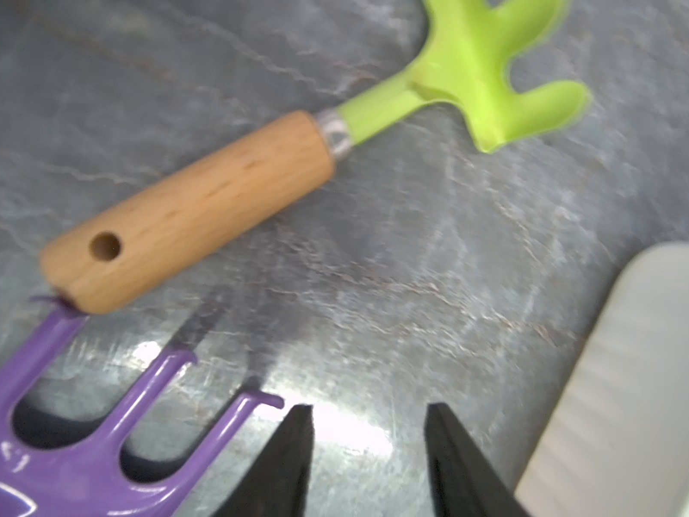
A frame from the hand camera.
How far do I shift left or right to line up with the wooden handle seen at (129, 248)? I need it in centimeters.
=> 6.1 centimeters to the left.
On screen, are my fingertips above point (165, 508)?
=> Yes.
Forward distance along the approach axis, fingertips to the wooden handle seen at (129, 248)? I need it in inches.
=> Around 0.2 inches.
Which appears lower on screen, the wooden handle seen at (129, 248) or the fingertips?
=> The fingertips.
